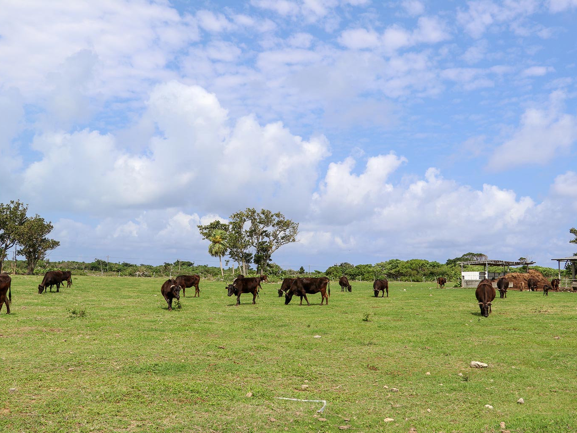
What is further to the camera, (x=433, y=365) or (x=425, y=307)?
(x=425, y=307)

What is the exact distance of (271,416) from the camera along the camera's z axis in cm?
763

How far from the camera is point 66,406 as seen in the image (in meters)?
7.67

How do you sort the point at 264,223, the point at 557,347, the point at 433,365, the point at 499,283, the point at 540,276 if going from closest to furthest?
1. the point at 433,365
2. the point at 557,347
3. the point at 499,283
4. the point at 540,276
5. the point at 264,223

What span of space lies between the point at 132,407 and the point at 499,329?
544 inches

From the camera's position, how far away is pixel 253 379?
9705 mm

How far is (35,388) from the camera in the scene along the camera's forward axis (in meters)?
8.58

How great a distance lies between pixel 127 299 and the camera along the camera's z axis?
26064mm

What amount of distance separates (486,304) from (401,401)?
14619 millimetres

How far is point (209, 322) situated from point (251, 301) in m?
10.1

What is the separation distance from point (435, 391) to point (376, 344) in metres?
4.62

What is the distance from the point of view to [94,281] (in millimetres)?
42911

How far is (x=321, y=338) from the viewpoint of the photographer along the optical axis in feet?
47.8

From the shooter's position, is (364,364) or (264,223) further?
(264,223)

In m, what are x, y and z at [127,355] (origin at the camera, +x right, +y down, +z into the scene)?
(-3.91, 3.37, 11.38)

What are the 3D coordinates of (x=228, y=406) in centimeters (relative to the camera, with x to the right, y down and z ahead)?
(-102, 324, 802)

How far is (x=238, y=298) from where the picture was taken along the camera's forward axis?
81.2 ft

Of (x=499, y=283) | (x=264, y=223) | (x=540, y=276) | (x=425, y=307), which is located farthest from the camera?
(x=264, y=223)

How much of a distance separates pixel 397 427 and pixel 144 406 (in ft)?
13.5

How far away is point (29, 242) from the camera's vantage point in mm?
68994

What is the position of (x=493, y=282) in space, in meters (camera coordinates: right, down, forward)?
(22.89, 7.39, 52.62)

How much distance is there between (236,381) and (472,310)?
708 inches
